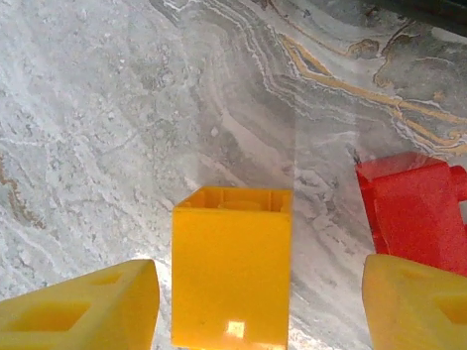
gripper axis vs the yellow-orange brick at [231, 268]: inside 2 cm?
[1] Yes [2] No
1
